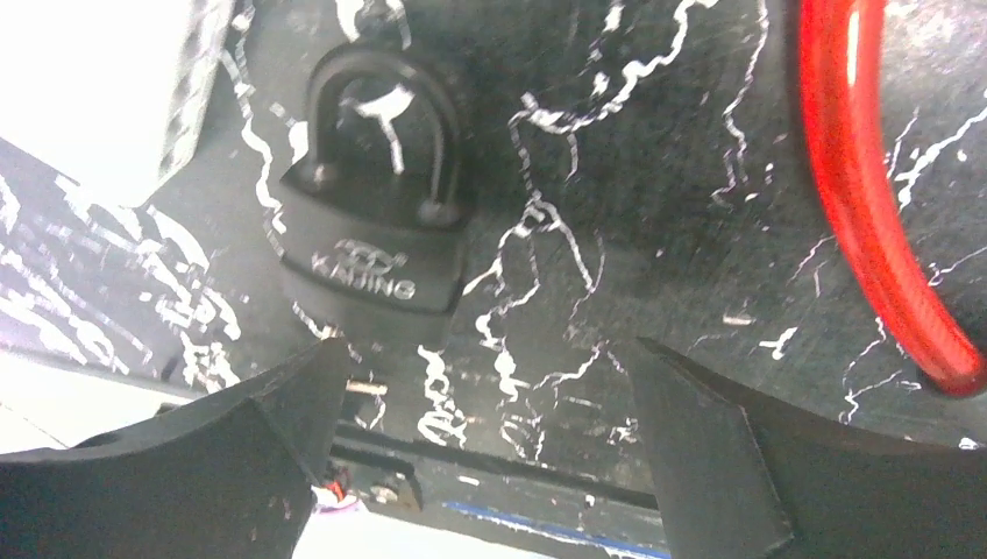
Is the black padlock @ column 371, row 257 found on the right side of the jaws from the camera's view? Nope.
